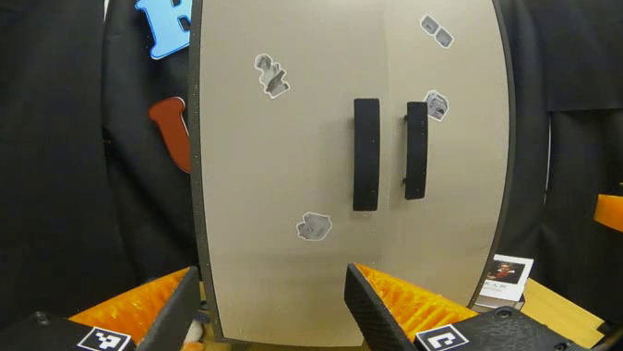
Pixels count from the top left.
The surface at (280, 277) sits 42 centimetres from the camera.
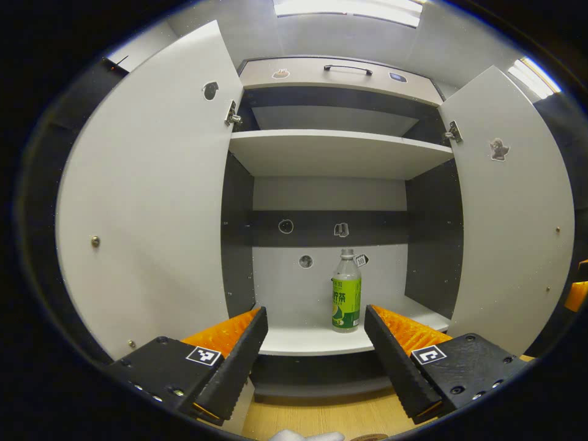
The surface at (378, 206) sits 55 centimetres from the camera.
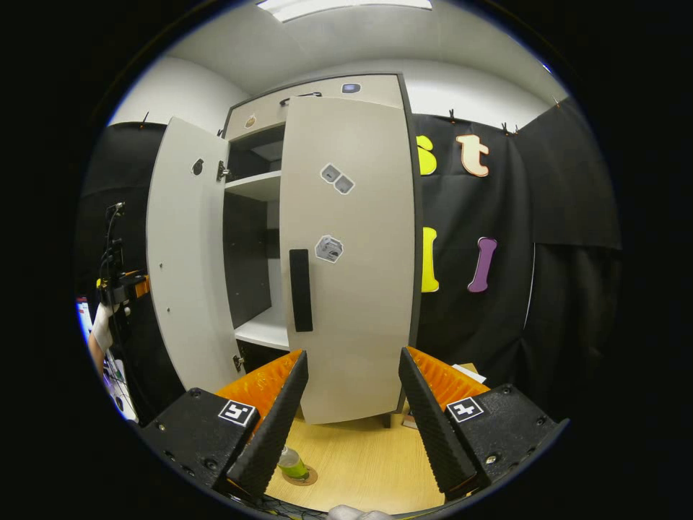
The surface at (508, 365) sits 79 centimetres from the camera.
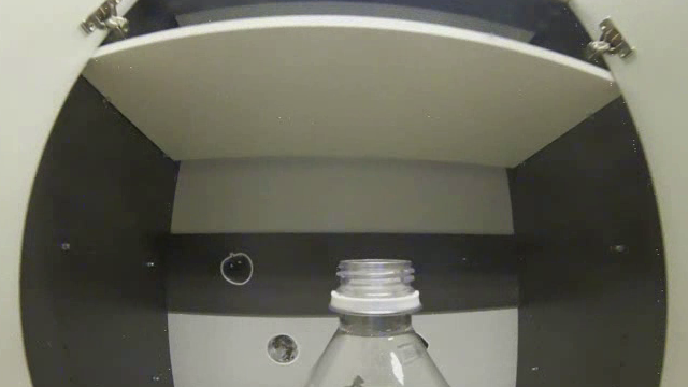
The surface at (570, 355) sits 28 centimetres from the camera.
